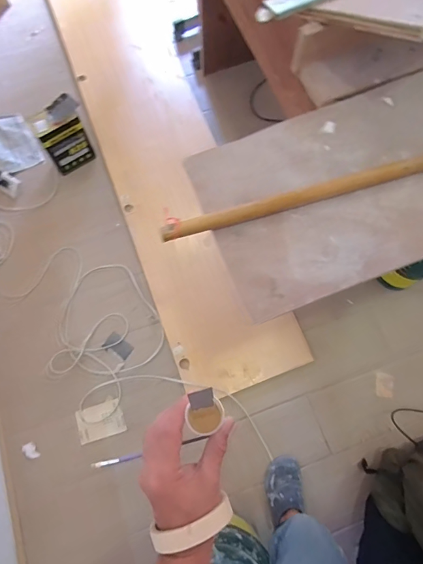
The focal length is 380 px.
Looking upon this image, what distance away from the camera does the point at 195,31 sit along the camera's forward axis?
1754 mm

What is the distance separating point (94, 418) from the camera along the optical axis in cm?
128.5

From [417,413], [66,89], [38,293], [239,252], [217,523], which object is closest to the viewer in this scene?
[217,523]

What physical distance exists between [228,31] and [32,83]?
0.91 m

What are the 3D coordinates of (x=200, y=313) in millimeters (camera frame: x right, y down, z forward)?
(-40, 109, 1332)

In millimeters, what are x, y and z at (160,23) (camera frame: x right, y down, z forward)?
(-241, -1228, 1802)

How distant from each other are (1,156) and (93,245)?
58.7cm

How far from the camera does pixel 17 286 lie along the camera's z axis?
1.43 meters

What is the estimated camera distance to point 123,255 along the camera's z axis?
1439mm

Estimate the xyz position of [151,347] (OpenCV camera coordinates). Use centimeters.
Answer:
(-21.4, 23.3, 134.5)

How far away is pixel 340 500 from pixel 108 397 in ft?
2.73

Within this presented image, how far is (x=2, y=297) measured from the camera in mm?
1414

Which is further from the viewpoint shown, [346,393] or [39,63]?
[39,63]

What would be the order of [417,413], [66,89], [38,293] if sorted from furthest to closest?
[66,89] → [38,293] → [417,413]

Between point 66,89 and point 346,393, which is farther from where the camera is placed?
point 66,89

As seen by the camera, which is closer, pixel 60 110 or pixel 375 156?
pixel 375 156

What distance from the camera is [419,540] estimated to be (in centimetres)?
99.5

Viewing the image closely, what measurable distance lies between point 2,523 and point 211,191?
3.469ft

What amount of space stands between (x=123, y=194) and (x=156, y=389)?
766 mm

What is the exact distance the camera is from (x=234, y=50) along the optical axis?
5.009 ft

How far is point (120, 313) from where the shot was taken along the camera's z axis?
1378 mm

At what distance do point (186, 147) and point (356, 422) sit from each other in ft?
3.92

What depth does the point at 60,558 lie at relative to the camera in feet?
3.85
